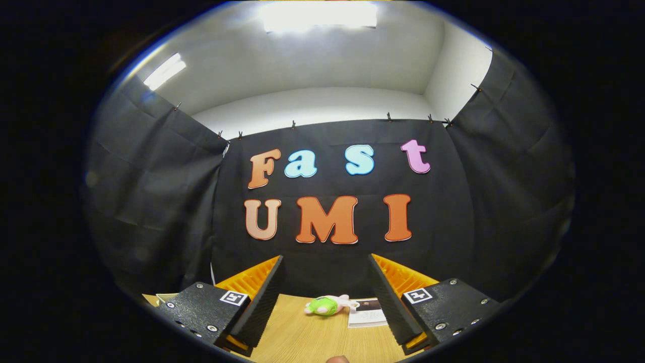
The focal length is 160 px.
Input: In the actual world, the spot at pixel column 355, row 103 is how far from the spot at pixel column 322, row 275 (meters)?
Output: 2.334 m
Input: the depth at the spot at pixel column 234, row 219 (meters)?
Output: 1.047 m
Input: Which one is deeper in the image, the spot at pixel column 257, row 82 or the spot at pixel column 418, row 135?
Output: The spot at pixel column 257, row 82
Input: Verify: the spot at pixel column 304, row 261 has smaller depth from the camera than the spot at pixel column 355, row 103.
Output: Yes
